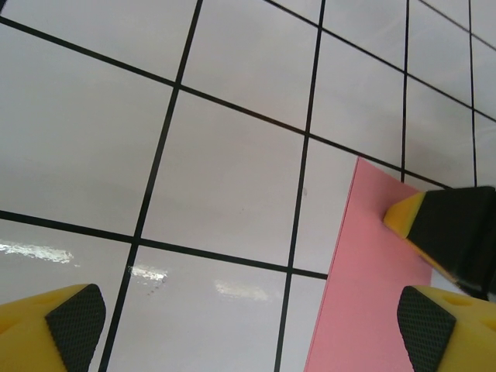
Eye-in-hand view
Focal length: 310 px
The planar move that aligns the end effector with the paper @ <357, 336> is 0.077 m right and 0.118 m down.
The axial distance from the jaws to the paper @ <357, 336> is 0.078 m.
